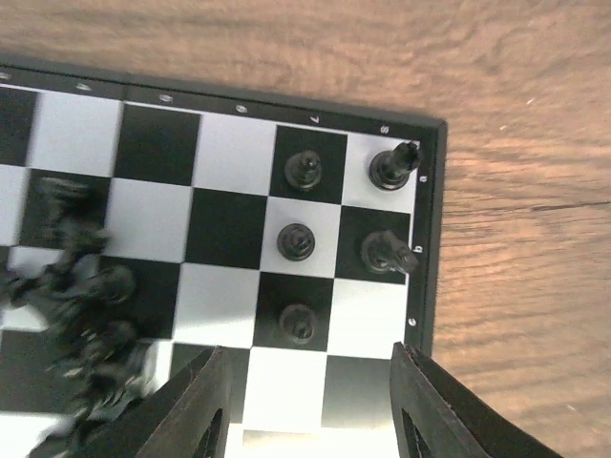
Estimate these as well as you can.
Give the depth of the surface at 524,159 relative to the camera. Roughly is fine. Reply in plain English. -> It's about 19 centimeters away.
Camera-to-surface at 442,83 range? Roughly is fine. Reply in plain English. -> Roughly 19 centimeters from the viewpoint.
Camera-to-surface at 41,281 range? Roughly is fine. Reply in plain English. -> Depth: 14 centimeters.
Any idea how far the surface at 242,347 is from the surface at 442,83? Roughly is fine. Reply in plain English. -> It comes to 16 centimeters.
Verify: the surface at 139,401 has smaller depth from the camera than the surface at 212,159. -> Yes
